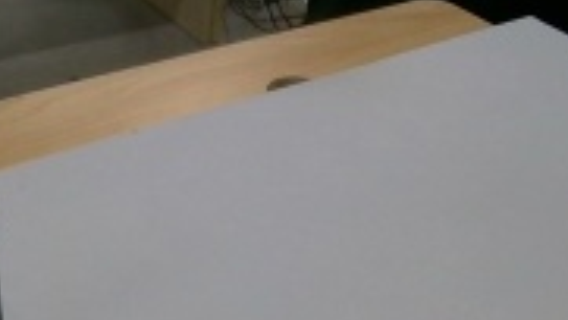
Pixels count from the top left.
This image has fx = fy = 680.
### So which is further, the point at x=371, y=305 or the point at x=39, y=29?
The point at x=39, y=29

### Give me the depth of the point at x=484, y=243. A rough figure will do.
15 inches

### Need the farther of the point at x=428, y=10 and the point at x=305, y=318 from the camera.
The point at x=428, y=10

